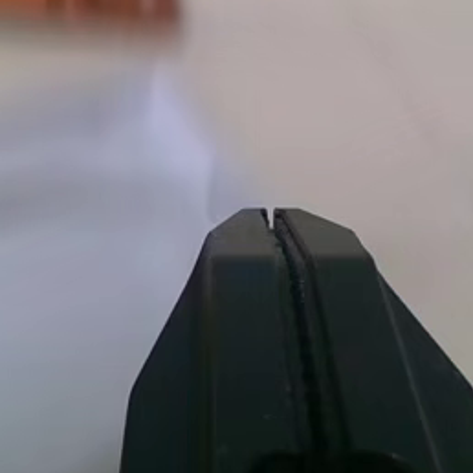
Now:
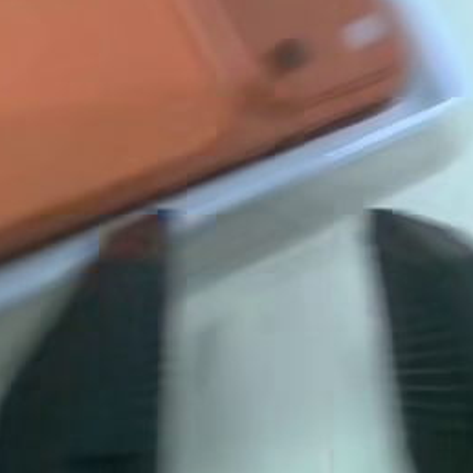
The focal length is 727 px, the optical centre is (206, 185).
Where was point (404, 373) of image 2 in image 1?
on the gripper
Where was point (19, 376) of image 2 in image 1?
on the gripper
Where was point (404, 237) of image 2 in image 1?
on the gripper
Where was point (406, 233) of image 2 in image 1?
on the gripper
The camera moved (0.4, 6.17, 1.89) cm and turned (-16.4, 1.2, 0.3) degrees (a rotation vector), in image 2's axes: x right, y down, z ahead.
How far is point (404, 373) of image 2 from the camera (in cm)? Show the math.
In image 1: it moves with the camera, so can't triangulate
Depth by eye ~ 8.5 cm
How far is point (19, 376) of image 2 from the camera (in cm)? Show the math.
In image 1: it moves with the camera, so can't triangulate
Depth by eye ~ 7.0 cm
